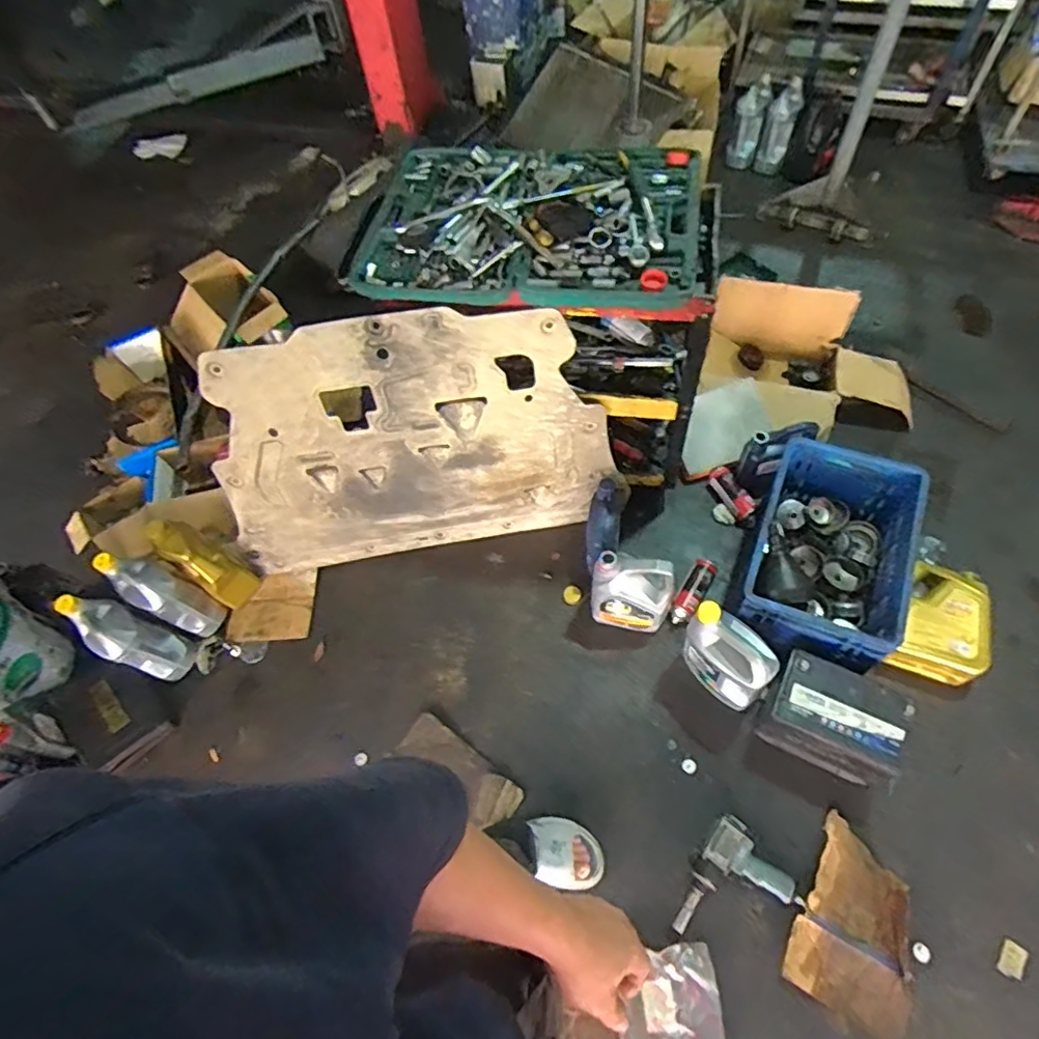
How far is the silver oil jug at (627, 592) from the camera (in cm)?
146.9
